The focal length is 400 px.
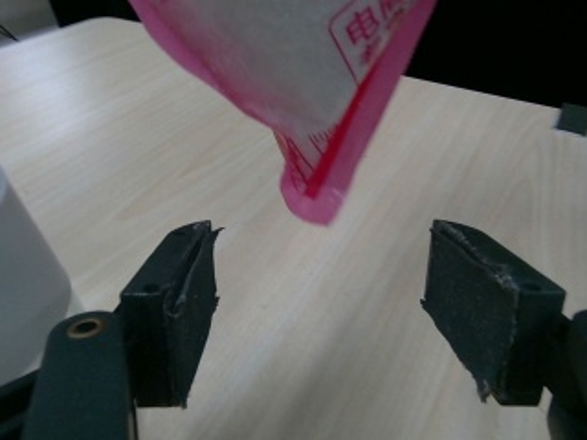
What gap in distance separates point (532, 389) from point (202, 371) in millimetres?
116

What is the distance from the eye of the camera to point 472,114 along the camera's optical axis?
30.6 cm

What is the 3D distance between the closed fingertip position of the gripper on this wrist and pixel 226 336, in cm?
7.4

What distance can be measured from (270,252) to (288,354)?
0.056 m

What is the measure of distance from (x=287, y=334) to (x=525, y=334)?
0.108m

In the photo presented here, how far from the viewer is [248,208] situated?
223mm

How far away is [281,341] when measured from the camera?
16.3cm

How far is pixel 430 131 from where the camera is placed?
0.945 feet

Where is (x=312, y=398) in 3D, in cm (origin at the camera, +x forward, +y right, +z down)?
(14.6, 0.7, 6.6)

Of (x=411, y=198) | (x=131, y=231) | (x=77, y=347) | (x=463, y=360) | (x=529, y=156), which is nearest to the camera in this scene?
(x=77, y=347)

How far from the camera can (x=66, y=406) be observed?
5.1 cm

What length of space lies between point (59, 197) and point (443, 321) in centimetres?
22.1

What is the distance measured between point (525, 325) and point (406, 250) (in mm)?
132

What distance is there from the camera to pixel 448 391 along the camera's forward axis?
14.8 centimetres

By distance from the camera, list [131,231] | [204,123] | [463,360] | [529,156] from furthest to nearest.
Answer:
[204,123] → [529,156] → [131,231] → [463,360]

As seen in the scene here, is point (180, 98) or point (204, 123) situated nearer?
point (204, 123)

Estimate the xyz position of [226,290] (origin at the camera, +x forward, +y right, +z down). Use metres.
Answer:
(0.181, -0.030, 0.032)

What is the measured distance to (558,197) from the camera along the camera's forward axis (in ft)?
0.765

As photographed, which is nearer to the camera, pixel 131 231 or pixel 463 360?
pixel 463 360

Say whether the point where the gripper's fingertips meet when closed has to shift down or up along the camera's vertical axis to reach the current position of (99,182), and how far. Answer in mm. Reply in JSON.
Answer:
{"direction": "up", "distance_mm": 30}

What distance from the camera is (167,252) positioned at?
0.278 ft

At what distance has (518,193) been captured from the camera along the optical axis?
0.774 feet

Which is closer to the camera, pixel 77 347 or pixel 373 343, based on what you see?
pixel 77 347

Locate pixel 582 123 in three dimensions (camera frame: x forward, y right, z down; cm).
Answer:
(28.9, 21.0, -7.0)

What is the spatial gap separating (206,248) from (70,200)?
17.2 centimetres

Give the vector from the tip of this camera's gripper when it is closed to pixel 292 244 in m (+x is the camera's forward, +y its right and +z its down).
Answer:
(0.090, -0.009, 0.005)

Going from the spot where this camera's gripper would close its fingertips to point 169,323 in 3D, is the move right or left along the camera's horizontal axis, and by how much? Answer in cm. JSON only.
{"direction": "left", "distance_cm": 3.0}
